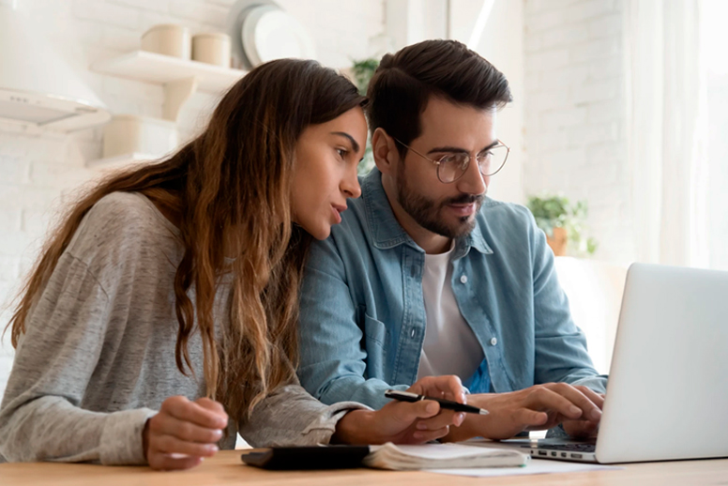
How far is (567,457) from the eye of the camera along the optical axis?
104 cm

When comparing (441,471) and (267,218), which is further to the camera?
(267,218)

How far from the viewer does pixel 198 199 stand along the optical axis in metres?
1.26

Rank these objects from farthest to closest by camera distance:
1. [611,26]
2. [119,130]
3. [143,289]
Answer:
1. [611,26]
2. [119,130]
3. [143,289]

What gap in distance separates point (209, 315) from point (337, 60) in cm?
279

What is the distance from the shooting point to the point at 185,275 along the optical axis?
1.18m

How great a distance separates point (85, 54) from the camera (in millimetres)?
3122

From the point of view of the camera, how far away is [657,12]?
3.70 metres

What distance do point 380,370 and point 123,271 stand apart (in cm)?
58

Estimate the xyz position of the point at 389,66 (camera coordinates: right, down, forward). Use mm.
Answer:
(59, -405, 1838)

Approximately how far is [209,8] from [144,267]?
8.24 ft

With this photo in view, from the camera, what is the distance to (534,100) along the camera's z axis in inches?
166

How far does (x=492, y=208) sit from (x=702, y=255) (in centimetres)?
207

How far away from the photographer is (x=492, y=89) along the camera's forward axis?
5.49ft

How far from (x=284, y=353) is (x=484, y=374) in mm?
463

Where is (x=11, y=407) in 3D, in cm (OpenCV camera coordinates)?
(-43, 20, 99)

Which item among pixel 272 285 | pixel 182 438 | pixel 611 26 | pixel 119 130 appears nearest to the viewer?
pixel 182 438

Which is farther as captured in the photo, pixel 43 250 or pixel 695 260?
pixel 695 260

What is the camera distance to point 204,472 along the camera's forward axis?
2.75ft

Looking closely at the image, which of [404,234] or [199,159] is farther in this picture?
[404,234]

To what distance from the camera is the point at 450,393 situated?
1067 mm

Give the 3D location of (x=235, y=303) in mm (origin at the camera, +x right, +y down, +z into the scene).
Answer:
(-206, 97, 1281)

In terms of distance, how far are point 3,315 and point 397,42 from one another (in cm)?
217
